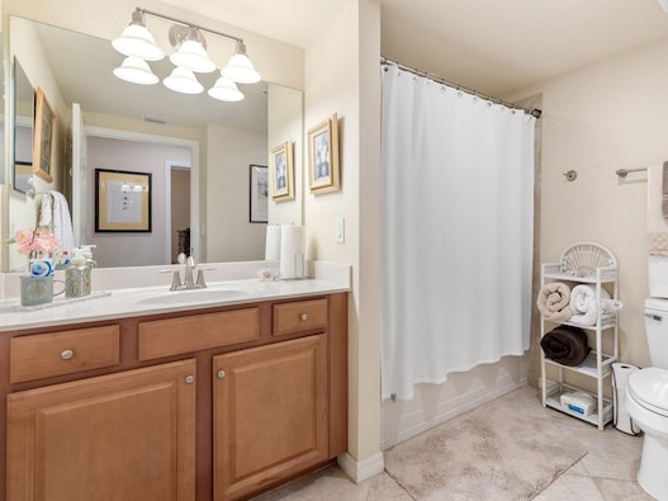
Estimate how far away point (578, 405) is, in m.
2.217
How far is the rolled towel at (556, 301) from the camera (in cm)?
227.9
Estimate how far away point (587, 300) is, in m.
2.203
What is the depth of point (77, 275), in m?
1.430
